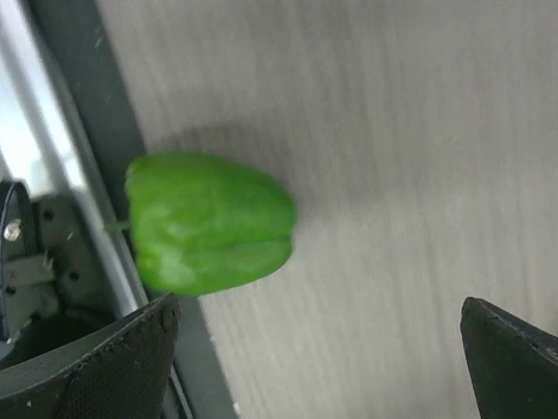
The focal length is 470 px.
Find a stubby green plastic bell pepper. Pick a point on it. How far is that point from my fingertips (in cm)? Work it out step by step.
Where the fingertips would meet: at (324, 310), depth ≈ 14.9 cm
Stubby green plastic bell pepper: at (211, 220), depth ≈ 22.9 cm
Ahead = object depth - fingertip depth = 22.9 - 14.9 = 8.0 cm
Right of the fingertips ≈ -5.8 cm
Down from the fingertips ≈ -3.4 cm
Straight-line distance = sqrt(ahead^2 + right^2 + down^2) = sqrt(8.0^2 + (-5.8)^2 + (-3.4)^2) = 10.4 cm
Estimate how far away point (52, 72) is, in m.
0.262
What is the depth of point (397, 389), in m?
0.354
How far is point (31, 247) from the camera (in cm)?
28.5
